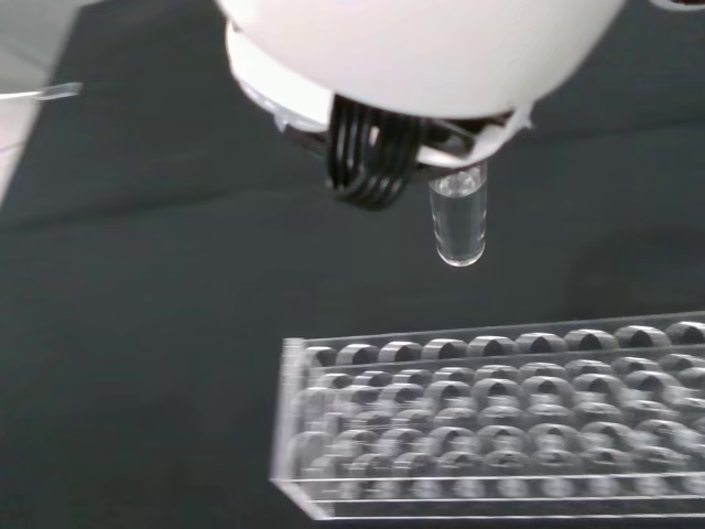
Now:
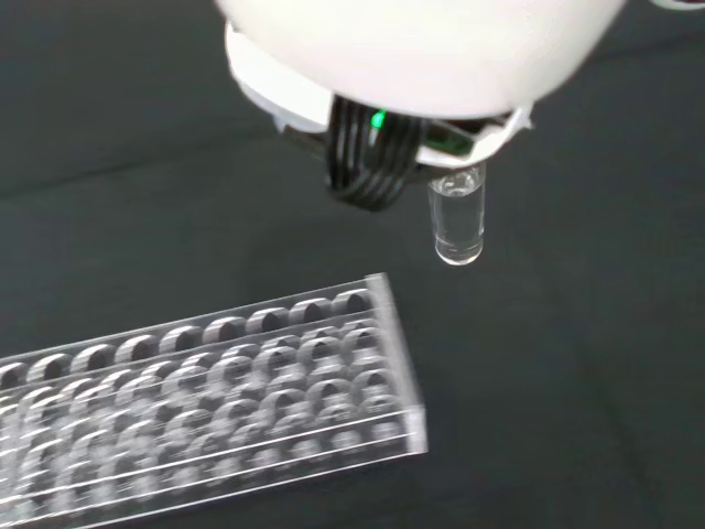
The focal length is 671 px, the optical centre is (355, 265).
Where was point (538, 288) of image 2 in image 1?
out of view
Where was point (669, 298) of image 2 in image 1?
out of view
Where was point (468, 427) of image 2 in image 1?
out of view
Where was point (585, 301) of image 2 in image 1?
out of view
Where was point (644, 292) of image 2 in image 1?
out of view
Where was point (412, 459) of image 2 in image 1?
out of view
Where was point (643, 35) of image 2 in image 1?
out of view
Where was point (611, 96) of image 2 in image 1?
out of view
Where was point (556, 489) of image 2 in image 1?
out of view
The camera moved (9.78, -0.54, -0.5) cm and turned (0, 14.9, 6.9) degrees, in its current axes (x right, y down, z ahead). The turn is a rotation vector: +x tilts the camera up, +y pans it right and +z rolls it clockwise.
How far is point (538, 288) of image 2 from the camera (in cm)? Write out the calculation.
Match in image 1: out of view, so can't triangulate
Depth ≈ 44.0 cm
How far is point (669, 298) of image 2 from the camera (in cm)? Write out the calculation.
Match in image 1: out of view, so can't triangulate
Depth ≈ 42.8 cm
